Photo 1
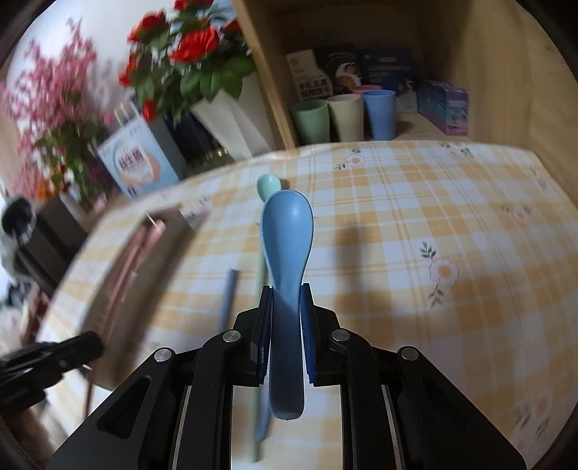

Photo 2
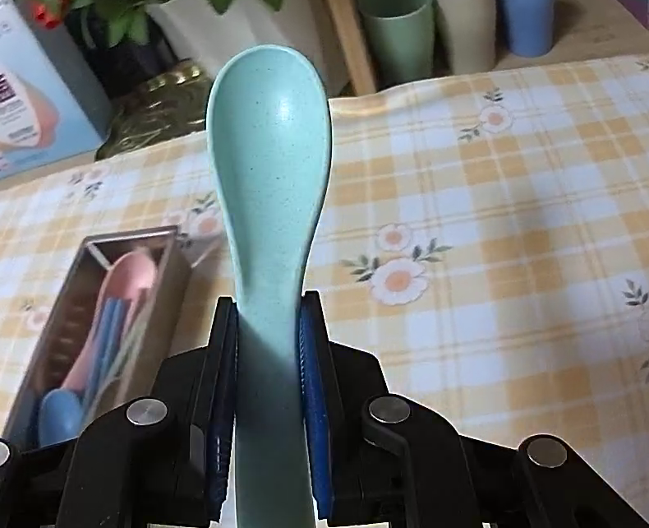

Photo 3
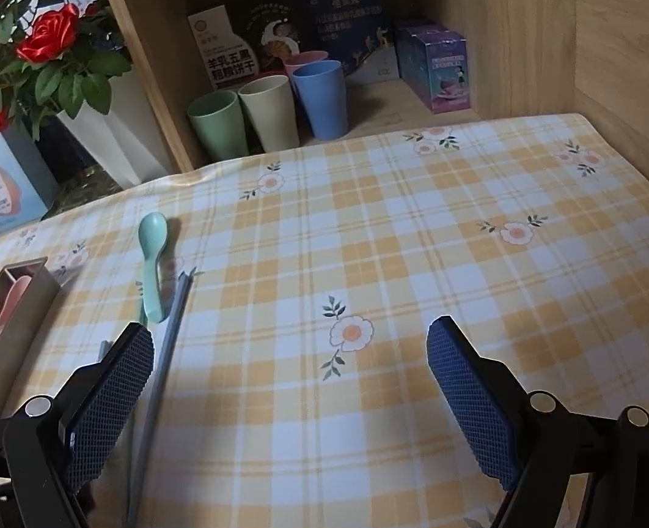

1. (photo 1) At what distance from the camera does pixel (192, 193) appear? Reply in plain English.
Looks like 0.422 m.
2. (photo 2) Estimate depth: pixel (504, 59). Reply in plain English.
0.492 m from the camera.
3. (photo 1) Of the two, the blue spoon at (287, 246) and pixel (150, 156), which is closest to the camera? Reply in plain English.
That's the blue spoon at (287, 246).
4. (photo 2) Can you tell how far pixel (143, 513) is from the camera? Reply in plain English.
It's roughly 0.067 m from the lens.
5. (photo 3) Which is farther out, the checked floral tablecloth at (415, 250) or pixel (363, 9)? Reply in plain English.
It's pixel (363, 9).
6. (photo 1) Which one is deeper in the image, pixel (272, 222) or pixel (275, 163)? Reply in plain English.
Pixel (275, 163) is deeper.
